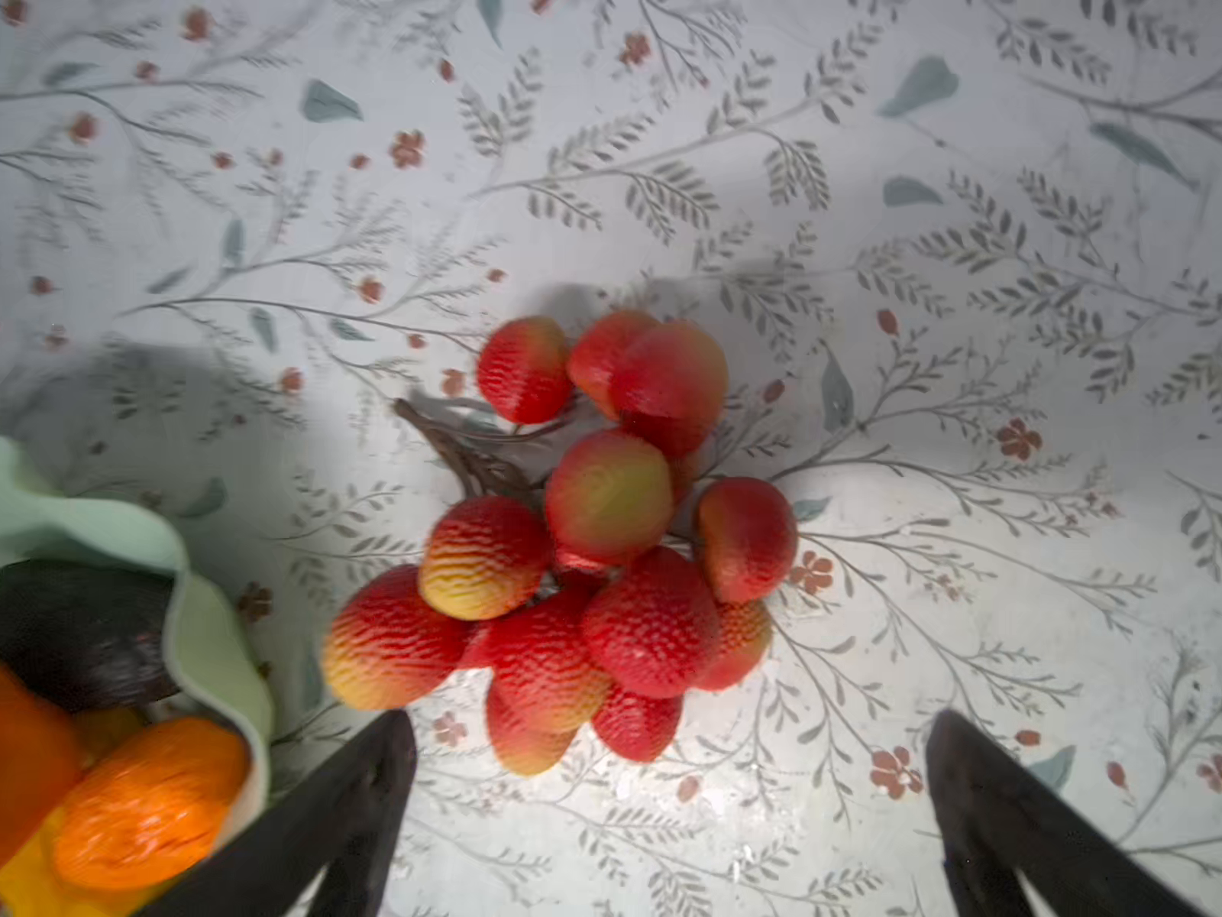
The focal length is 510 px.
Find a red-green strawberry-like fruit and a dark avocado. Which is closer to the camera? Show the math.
Red-green strawberry-like fruit: pixel (390, 647), depth: about 14.9 cm
Dark avocado: pixel (65, 619), depth: about 18.6 cm
Compare the depths: 14.9 < 18.6
Closer to the camera: red-green strawberry-like fruit
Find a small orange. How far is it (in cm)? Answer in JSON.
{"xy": [146, 810], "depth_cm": 18.2}
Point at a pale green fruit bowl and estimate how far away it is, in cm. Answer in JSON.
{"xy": [227, 689], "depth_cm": 17.1}
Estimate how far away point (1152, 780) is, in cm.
18.4
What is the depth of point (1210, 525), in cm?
18.5
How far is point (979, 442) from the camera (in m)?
0.20
